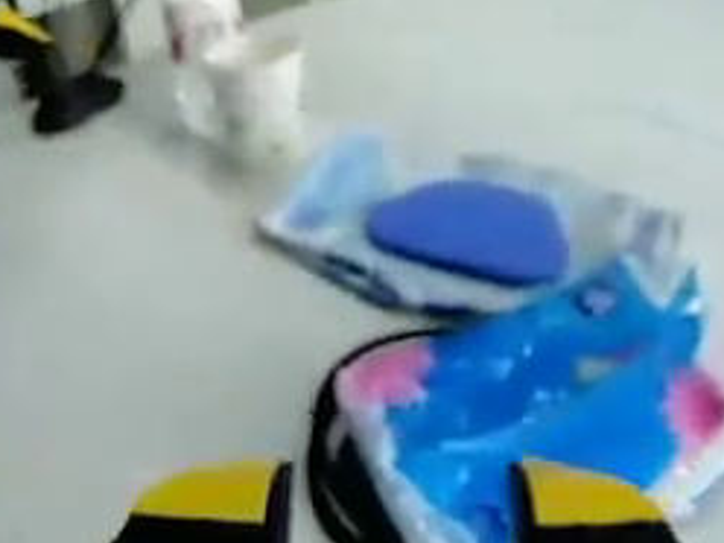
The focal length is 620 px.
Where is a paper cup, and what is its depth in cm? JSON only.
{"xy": [252, 71], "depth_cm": 36.2}
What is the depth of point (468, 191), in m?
0.35
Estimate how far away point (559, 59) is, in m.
0.57
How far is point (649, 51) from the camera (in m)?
0.57
